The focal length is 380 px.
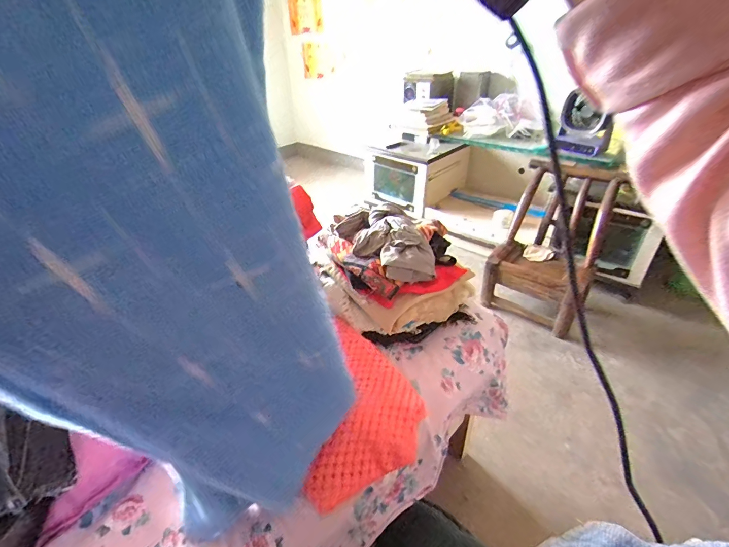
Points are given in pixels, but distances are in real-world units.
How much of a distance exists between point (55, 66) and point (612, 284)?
188.4 centimetres

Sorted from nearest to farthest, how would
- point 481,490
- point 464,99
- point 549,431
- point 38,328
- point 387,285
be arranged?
point 38,328 < point 387,285 < point 481,490 < point 549,431 < point 464,99

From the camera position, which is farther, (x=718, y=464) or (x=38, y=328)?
(x=718, y=464)

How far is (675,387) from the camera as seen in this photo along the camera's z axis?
1.217 metres

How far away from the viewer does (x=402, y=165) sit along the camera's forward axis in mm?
2002

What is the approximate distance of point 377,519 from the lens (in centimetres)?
53.2

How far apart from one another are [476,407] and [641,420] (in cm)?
76.0

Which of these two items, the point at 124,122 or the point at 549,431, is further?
the point at 549,431

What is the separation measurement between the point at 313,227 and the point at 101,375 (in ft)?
1.404

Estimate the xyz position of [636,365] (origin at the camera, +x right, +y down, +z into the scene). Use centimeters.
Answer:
(93.4, 31.4, 129.8)

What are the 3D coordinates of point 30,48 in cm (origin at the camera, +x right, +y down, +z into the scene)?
(-11.7, -7.9, 13.3)

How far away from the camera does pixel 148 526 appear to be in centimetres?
43.5

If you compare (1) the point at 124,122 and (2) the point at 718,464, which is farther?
(2) the point at 718,464

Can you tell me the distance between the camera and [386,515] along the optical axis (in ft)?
1.784

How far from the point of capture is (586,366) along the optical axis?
4.013 feet

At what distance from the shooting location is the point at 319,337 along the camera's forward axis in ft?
0.905

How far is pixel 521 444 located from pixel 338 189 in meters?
1.733

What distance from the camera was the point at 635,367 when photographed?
128.6 cm

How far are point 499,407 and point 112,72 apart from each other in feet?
2.475

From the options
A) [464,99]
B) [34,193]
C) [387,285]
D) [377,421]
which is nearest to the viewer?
[34,193]

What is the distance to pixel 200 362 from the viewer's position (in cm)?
23.5

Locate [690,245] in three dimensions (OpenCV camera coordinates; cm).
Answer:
(15.2, -1.3, 17.7)

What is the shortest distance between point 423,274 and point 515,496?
702 millimetres
